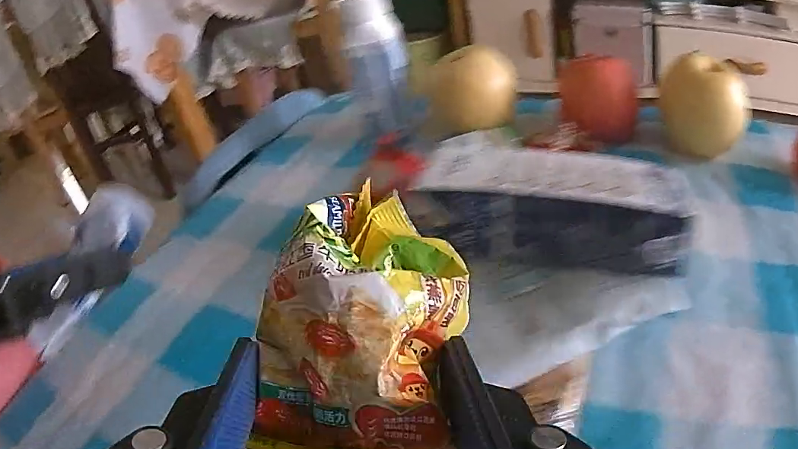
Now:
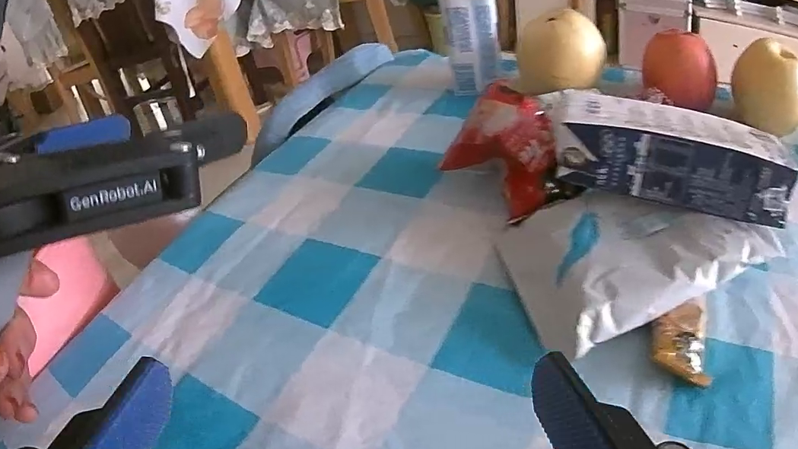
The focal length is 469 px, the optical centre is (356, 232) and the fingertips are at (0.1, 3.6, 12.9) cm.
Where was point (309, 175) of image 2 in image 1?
[217, 237]
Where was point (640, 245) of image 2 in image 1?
[507, 309]
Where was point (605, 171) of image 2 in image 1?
[470, 232]
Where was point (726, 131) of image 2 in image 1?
[613, 175]
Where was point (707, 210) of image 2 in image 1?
[587, 265]
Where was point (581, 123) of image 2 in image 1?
[430, 189]
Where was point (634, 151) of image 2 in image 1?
[489, 214]
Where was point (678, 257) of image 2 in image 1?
[547, 320]
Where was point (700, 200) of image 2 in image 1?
[575, 256]
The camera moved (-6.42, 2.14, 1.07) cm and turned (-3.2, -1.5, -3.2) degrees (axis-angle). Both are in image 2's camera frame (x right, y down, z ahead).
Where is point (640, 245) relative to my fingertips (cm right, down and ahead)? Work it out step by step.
Match in image 1: (507, 309)
Lens distortion: too large to triangulate
Depth ≈ 19.4 cm
Right of the camera ≈ 13.6 cm
Down from the camera ≈ 0.6 cm
Offset = (right, down, depth) - fingertips = (13.6, 0.6, 19.4) - (0.1, 3.6, 12.9) = (13.5, -3.0, 6.5) cm
Would closing now pinch that exact spot? no
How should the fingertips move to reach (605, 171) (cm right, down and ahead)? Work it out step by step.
Match in image 1: (470, 232)
Lens distortion: too large to triangulate
Depth ≈ 20.3 cm
Right of the camera ≈ 12.1 cm
Down from the camera ≈ -2.9 cm
Offset = (right, down, depth) - fingertips = (12.1, -2.9, 20.3) - (0.1, 3.6, 12.9) = (12.0, -6.5, 7.4) cm
Would closing now pinch that exact spot? no
